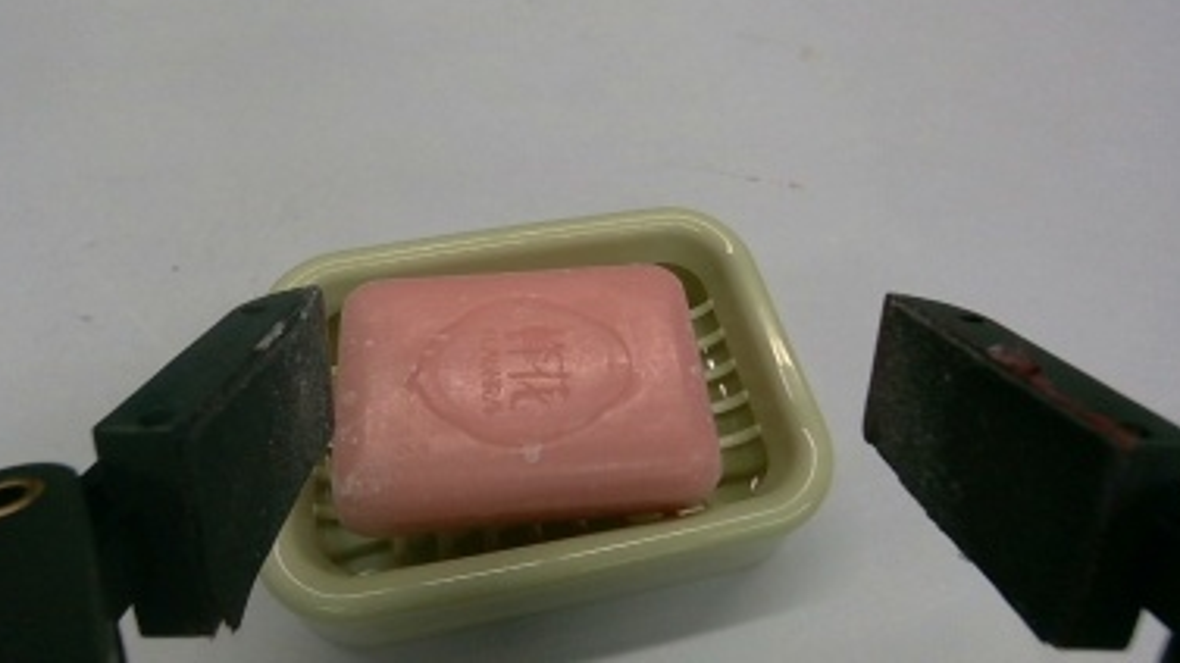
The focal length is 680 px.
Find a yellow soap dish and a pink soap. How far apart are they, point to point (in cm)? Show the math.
Yellow soap dish: at (377, 592), depth ≈ 12.8 cm
Pink soap: at (521, 392), depth ≈ 13.6 cm
Difference in the image plane ≈ 4.6 cm
Depth difference = 13.6 - 12.8 = 0.8 cm
Straight-line distance = sqrt(difference in the image plane^2 + depth difference^2) = sqrt(4.6^2 + 0.8^2) = 4.7 cm
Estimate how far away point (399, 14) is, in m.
0.267
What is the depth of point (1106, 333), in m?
0.201
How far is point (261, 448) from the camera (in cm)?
7.5
